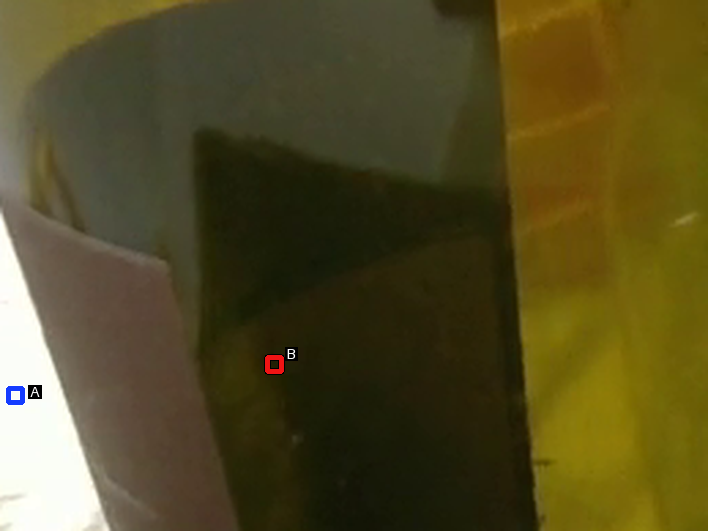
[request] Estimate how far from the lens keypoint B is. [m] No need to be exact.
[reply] 0.06 m
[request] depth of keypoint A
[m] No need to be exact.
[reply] 0.54 m
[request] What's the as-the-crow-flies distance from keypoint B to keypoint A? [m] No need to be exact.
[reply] 0.50 m
